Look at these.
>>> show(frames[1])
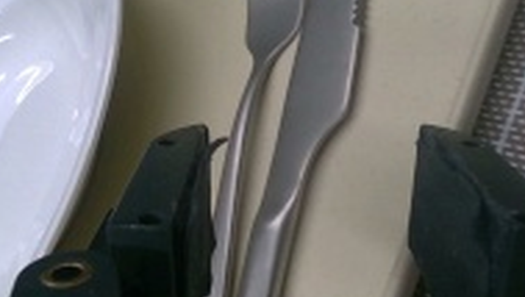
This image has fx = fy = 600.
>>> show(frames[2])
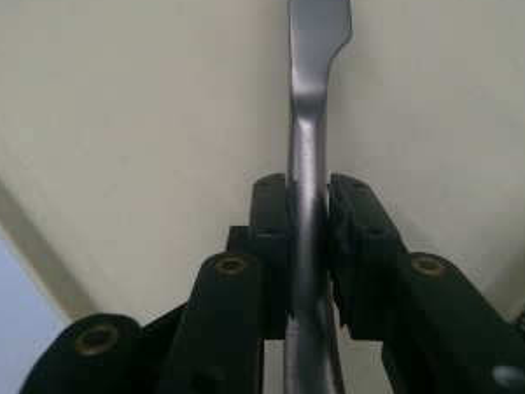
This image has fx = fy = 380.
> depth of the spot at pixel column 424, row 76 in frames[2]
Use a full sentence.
Judging by eye, the spot at pixel column 424, row 76 in frames[2] is 5.5 in from the camera.
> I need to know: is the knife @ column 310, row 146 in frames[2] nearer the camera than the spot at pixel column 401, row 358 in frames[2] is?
No
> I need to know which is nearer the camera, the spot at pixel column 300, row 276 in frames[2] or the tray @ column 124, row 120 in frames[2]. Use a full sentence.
Comparing how far the spot at pixel column 300, row 276 in frames[2] and the tray @ column 124, row 120 in frames[2] are from the camera, the nearer is the spot at pixel column 300, row 276 in frames[2].
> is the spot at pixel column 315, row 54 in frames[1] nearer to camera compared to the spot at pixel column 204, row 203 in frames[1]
No
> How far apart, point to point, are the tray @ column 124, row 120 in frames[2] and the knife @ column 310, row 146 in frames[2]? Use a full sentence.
The knife @ column 310, row 146 in frames[2] lies at a distance from the tray @ column 124, row 120 in frames[2] of about 3.5 in.
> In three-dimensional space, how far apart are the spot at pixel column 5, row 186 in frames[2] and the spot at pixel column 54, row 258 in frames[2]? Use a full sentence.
In the real scene, the spot at pixel column 5, row 186 in frames[2] and the spot at pixel column 54, row 258 in frames[2] are separated by 1.5 in, point to point.
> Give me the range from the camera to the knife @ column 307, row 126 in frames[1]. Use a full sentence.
Looking through the camera, the knife @ column 307, row 126 in frames[1] is about 6.2 in away.
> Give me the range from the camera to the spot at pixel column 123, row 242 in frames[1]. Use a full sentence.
The camera is separated from the spot at pixel column 123, row 242 in frames[1] by 3.0 in.
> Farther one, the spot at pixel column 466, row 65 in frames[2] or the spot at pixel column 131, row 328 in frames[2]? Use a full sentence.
Between the spot at pixel column 466, row 65 in frames[2] and the spot at pixel column 131, row 328 in frames[2], the object deeper in the scene is the spot at pixel column 466, row 65 in frames[2].
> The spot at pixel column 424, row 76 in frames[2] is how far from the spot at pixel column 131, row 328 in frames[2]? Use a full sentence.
As the crow flies, the spot at pixel column 131, row 328 in frames[2] to the spot at pixel column 424, row 76 in frames[2] is 5.2 in.
